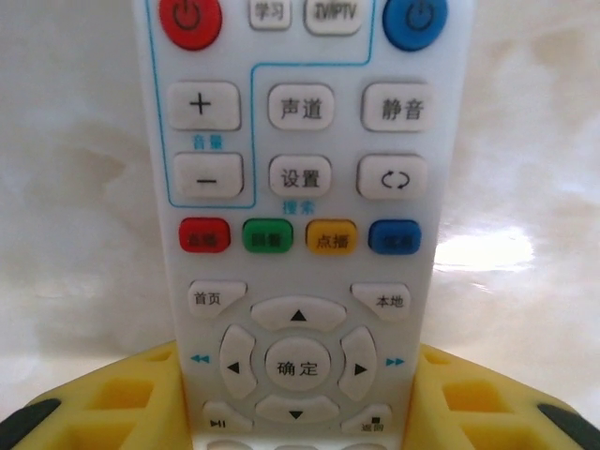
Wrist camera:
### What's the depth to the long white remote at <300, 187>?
5.8 centimetres, roughly.

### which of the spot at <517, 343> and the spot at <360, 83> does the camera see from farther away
The spot at <517, 343>, it's more distant.

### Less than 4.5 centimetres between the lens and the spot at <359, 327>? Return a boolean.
false

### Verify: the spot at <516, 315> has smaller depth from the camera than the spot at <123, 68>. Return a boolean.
false

